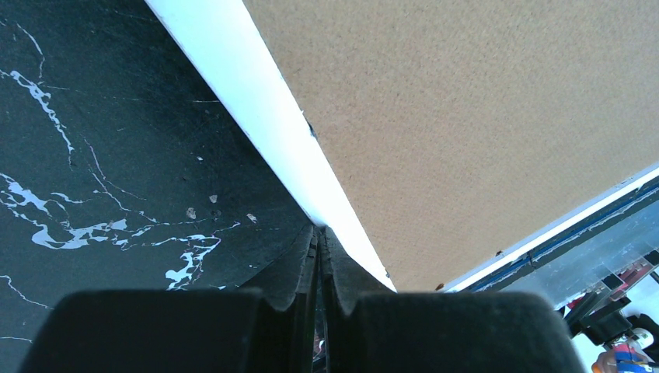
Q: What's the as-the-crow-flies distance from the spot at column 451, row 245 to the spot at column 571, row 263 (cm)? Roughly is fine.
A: approx. 40 centimetres
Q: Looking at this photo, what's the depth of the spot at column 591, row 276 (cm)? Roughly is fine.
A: approx. 65 centimetres
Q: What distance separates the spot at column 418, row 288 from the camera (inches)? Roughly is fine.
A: approx. 10 inches
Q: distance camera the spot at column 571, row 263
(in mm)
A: approx. 498 millimetres
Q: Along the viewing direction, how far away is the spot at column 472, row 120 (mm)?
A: approx. 146 millimetres
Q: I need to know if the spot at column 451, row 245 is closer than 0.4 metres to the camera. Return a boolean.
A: true
